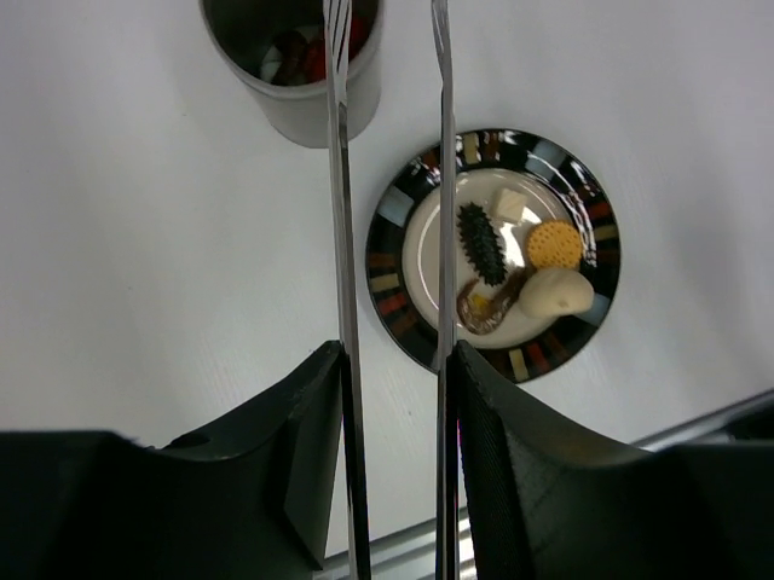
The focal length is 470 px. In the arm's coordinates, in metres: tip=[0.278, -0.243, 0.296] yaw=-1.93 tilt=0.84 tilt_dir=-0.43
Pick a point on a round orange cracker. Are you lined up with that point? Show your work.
Round orange cracker: pixel (554, 244)
Going straight down, the gripper lands at: (379, 302)
Offset right in the picture ≈ 0.154 m
Offset up in the picture ≈ 0.048 m
Picture right, in the arm's axes = (cos(yaw), sin(yaw)) = (cos(-1.93), sin(-1.93)) = (-0.352, -0.936)
Picture up, in the arm's axes = (-sin(yaw), cos(yaw)) = (0.936, -0.352)
Move = offset right × picture right + offset up × picture up = 0.154 × (-0.352, -0.936) + 0.048 × (0.936, -0.352) = (-0.009, -0.161) m
Target = tip + move = (0.278, -0.243) + (-0.009, -0.161) = (0.269, -0.404) m
Length of the move = √((-0.009)² + (-0.161)²) = 0.161 m
Lined up (within 0.02 m)? 0.161 ≥ 0.02, so no
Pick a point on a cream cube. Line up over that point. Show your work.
Cream cube: pixel (509, 202)
Going straight down, the gripper lands at: (379, 302)
Offset right in the picture ≈ 0.113 m
Offset up in the picture ≈ 0.085 m
Picture right, in the arm's axes = (cos(yaw), sin(yaw)) = (cos(-1.93), sin(-1.93)) = (-0.352, -0.936)
Picture up, in the arm's axes = (-sin(yaw), cos(yaw)) = (0.936, -0.352)
Move = offset right × picture right + offset up × picture up = 0.113 × (-0.352, -0.936) + 0.085 × (0.936, -0.352) = (0.040, -0.136) m
Target = tip + move = (0.278, -0.243) + (0.040, -0.136) = (0.318, -0.379) m
Length of the move = √(0.040² + (-0.136)²) = 0.142 m
Lined up to begin with (within 0.02 m)? 0.142 ≥ 0.02, so no
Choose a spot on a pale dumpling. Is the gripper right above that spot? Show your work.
Pale dumpling: pixel (558, 290)
Going straight down, the gripper lands at: (379, 302)
Offset right in the picture ≈ 0.140 m
Offset up in the picture ≈ 0.010 m
Picture right, in the arm's axes = (cos(yaw), sin(yaw)) = (cos(-1.93), sin(-1.93)) = (-0.352, -0.936)
Picture up, in the arm's axes = (-sin(yaw), cos(yaw)) = (0.936, -0.352)
Move = offset right × picture right + offset up × picture up = 0.140 × (-0.352, -0.936) + 0.010 × (0.936, -0.352) = (-0.040, -0.135) m
Target = tip + move = (0.278, -0.243) + (-0.040, -0.135) = (0.238, -0.378) m
Length of the move = √((-0.040)² + (-0.135)²) = 0.141 m
Lined up (within 0.02 m)? 0.141 ≥ 0.02, so no
